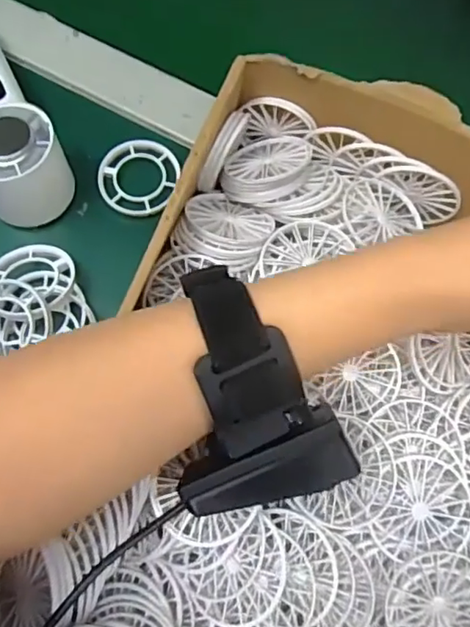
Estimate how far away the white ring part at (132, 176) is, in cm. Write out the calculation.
Opposite edges: (96, 174), (180, 174)
Actual size: about 5.4 cm
Size in pixels = 180 - 96 = 84 px
Focal length: about 580 px
Depth = focal length * actual size / size in pixels = 580 * 5.4 / 84 = 37.3 cm
